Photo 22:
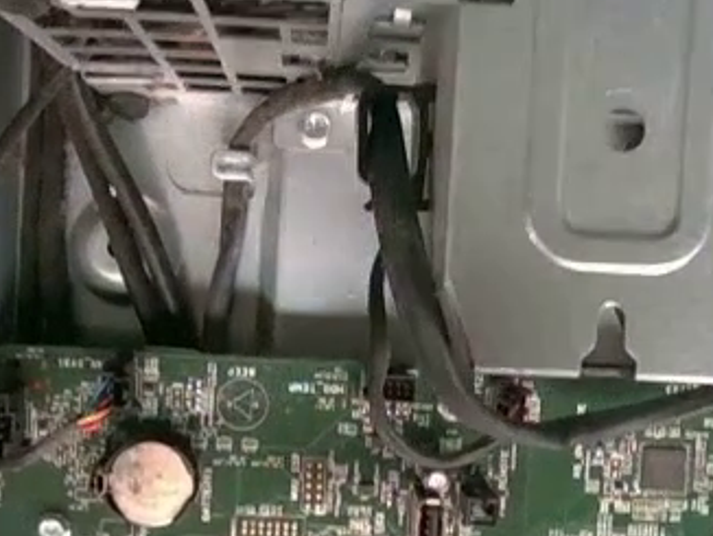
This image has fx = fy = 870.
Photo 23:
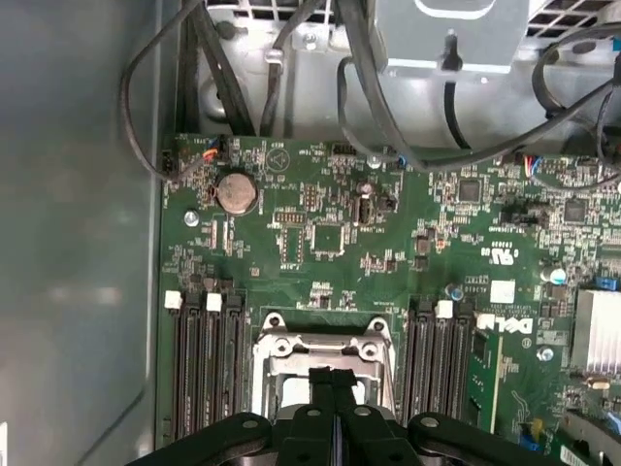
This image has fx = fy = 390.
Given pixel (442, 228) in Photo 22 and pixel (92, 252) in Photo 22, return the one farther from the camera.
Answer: pixel (92, 252) in Photo 22
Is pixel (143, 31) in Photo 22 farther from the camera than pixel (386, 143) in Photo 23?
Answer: no
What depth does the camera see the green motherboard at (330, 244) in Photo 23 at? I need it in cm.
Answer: 20.8
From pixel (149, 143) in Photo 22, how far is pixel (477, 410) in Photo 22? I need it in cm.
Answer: 11.9
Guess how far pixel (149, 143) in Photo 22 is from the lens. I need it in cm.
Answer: 22.4
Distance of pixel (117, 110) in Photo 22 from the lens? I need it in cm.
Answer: 22.0
